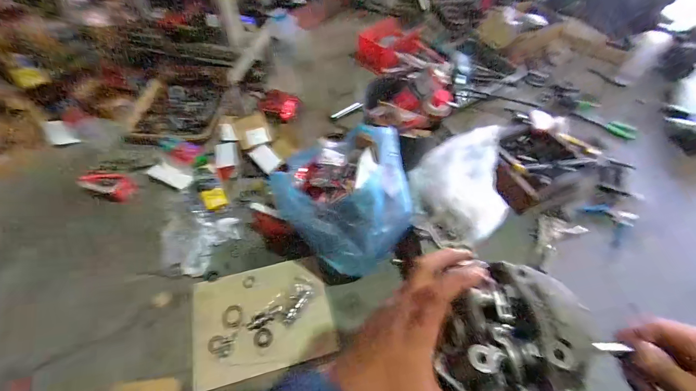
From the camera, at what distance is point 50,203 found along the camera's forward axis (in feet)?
3.102

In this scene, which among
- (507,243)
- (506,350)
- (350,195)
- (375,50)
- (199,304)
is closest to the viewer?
(506,350)

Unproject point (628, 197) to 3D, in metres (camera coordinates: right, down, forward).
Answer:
(0.772, 0.005, 0.849)

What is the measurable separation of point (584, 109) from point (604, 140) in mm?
144

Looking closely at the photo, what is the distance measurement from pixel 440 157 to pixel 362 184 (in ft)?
0.993

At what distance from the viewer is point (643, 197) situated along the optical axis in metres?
1.352

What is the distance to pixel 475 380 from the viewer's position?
250 millimetres

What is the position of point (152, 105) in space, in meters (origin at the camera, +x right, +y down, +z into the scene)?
(-0.666, -0.308, 1.051)

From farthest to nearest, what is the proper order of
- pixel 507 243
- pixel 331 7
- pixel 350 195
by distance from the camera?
pixel 331 7
pixel 507 243
pixel 350 195

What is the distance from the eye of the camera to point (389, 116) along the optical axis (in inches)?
30.74

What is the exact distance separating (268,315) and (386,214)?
1.108ft

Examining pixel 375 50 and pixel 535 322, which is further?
pixel 375 50

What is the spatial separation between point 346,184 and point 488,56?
92.4cm

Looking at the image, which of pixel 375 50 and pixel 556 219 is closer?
pixel 556 219

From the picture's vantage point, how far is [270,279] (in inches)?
29.51

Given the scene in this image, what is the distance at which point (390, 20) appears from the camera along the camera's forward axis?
4.423 ft

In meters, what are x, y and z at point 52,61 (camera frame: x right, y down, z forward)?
(-0.936, -0.426, 0.978)

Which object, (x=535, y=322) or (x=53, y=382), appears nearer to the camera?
(x=535, y=322)

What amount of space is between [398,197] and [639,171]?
1410mm

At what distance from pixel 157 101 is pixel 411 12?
3.813ft

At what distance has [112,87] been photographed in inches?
41.03

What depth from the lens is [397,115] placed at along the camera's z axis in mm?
771

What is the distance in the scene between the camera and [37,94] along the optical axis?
96.1 cm
